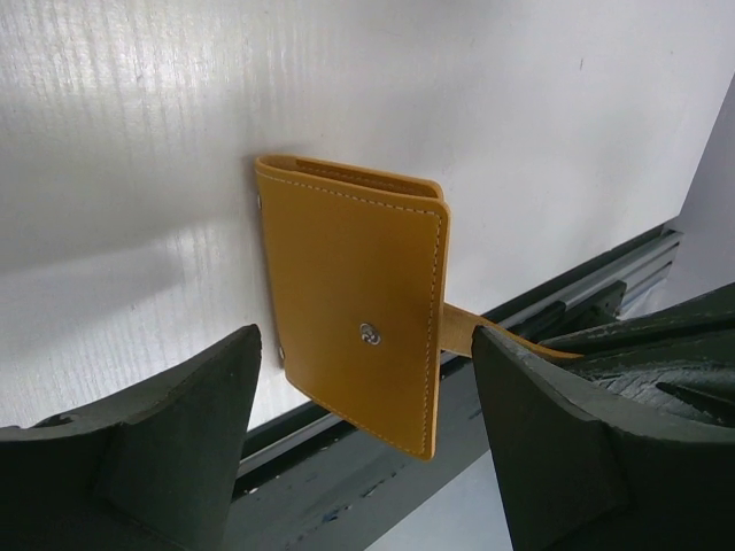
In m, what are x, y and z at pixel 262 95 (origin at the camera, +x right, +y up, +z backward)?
(-0.035, 0.066, -0.156)

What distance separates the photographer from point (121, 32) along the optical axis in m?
0.123

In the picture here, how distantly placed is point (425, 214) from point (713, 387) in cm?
9.2

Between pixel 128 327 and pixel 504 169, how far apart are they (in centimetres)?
22.0

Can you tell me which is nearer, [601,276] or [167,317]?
[167,317]

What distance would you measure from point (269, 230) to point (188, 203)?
30 mm

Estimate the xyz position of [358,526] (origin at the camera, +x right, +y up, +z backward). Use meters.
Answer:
(-0.003, -0.171, -0.317)

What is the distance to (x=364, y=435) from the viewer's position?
0.281 m

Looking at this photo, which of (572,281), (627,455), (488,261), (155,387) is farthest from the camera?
(572,281)

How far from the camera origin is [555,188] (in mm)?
326

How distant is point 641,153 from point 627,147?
4.0 centimetres

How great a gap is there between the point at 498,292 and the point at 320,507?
0.621 ft

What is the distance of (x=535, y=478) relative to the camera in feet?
0.308

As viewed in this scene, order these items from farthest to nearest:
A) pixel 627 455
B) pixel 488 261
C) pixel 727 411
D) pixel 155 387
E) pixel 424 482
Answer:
pixel 424 482, pixel 488 261, pixel 727 411, pixel 155 387, pixel 627 455

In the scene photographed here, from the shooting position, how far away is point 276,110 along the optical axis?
0.530ft

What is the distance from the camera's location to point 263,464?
240 millimetres

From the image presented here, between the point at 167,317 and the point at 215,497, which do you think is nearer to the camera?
the point at 215,497

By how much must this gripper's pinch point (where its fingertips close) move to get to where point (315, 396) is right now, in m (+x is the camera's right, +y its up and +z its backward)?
(-0.020, -0.032, -0.050)

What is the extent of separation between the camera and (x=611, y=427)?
0.218 feet

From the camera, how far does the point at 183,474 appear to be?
0.296 feet

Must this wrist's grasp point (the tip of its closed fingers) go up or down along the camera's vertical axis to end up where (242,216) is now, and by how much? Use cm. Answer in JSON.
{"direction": "up", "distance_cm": 4.3}

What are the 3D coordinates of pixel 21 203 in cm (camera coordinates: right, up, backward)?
(-9.4, 2.3, -12.4)

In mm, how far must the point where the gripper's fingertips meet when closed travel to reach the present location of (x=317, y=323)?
32

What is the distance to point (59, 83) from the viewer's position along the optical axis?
0.119 meters

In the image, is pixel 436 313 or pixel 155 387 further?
pixel 436 313

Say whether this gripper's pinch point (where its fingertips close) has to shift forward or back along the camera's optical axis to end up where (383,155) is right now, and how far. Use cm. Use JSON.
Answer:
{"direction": "forward", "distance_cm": 5.4}

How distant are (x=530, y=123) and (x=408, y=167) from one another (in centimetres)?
10.6
